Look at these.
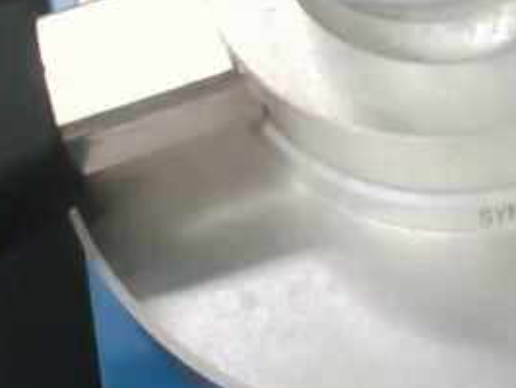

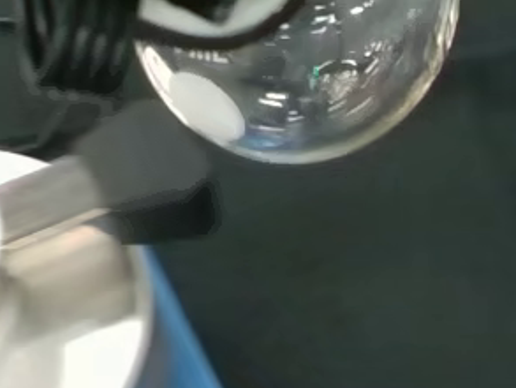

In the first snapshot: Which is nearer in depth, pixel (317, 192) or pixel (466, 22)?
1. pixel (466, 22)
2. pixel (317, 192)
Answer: 1. pixel (466, 22)
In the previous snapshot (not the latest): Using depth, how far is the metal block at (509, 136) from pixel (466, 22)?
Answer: 1.7cm
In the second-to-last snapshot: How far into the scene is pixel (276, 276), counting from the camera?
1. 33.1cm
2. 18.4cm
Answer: 2. 18.4cm
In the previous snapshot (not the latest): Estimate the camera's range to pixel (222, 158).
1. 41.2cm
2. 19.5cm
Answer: 2. 19.5cm
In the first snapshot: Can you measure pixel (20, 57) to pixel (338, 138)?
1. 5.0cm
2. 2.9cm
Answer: 1. 5.0cm
